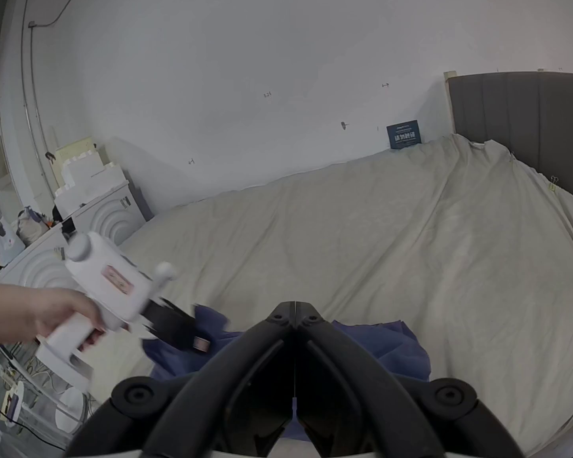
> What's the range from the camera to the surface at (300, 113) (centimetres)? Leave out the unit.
106.9
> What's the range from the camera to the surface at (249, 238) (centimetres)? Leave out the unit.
68.9
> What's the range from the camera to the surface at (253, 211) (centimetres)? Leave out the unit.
87.7
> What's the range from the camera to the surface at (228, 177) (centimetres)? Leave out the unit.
135.2
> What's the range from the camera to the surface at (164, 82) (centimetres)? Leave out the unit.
109.1
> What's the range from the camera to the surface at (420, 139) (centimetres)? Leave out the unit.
99.1
